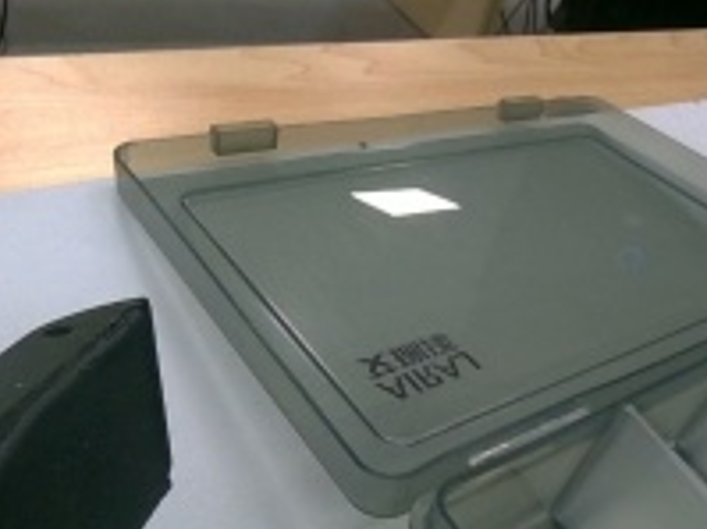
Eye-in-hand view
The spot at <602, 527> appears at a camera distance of 15.1 cm.
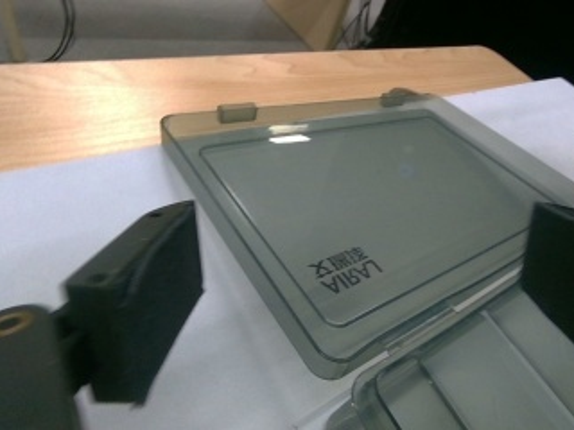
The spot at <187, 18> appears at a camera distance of 164.3 cm.
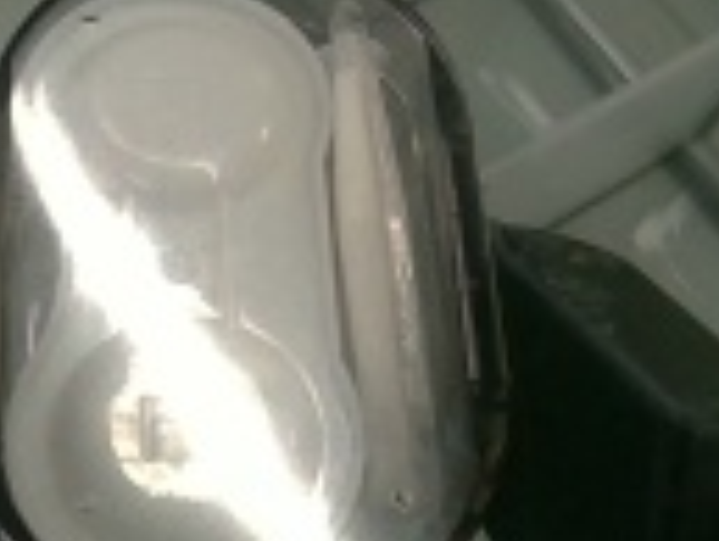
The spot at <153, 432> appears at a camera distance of 8.8 cm.
